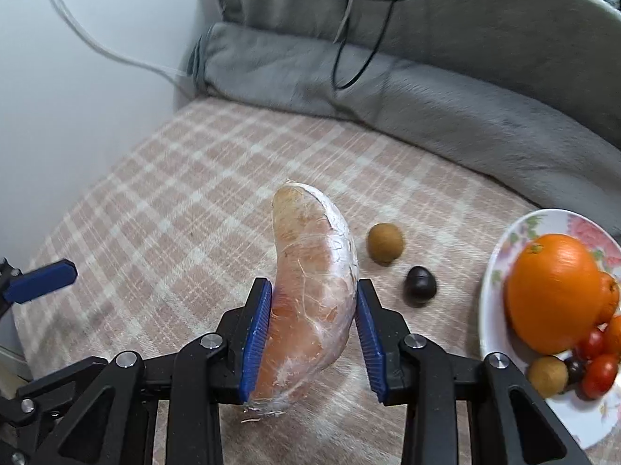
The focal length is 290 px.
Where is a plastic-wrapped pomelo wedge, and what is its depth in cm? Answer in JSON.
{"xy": [312, 287], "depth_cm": 10.6}
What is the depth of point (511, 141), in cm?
19.6
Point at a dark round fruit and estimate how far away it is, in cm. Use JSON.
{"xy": [420, 286], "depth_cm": 16.4}
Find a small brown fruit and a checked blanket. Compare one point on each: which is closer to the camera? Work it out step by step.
Small brown fruit: at (385, 243), depth ≈ 18.4 cm
Checked blanket: at (177, 209), depth ≈ 24.3 cm
Depths: 18.4 < 24.3
Answer: small brown fruit
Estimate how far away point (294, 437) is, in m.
0.128
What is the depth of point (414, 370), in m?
0.068
